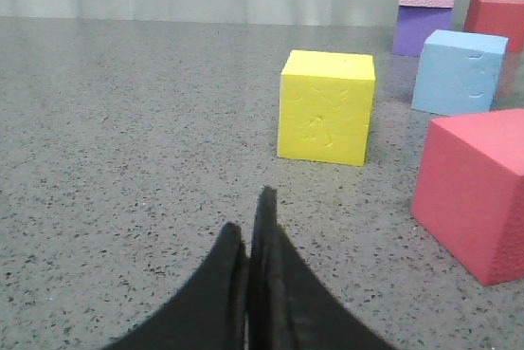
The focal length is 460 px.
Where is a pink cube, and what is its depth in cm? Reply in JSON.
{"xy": [498, 193], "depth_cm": 20.2}
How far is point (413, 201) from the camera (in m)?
0.263
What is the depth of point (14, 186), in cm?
28.8
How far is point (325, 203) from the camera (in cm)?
27.6
